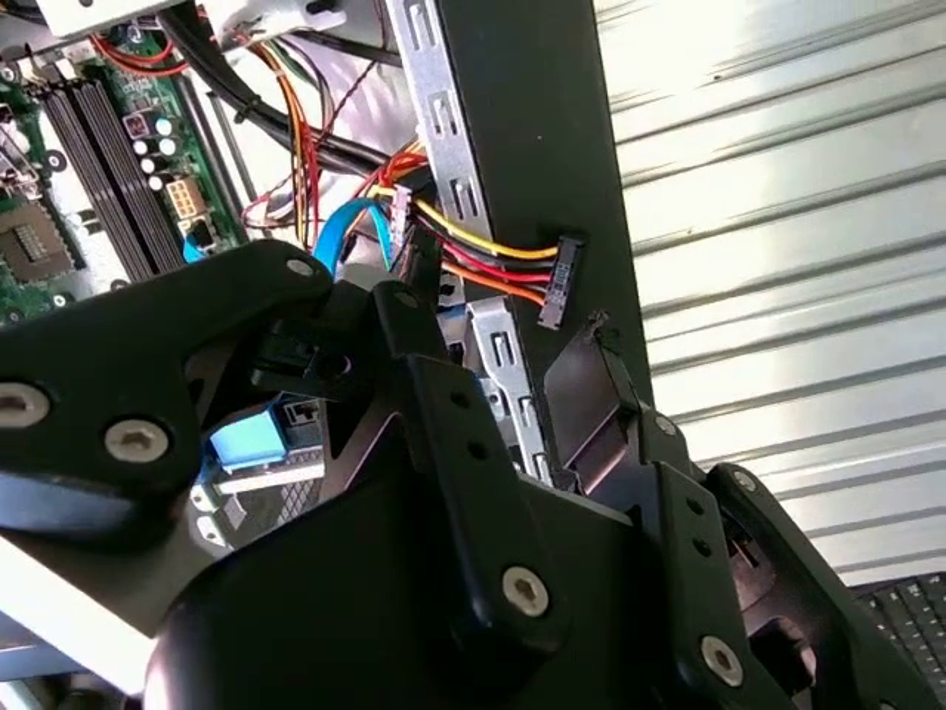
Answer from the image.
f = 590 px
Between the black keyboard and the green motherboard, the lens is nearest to the green motherboard.
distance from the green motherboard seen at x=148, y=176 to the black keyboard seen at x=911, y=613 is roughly 60.6 centimetres
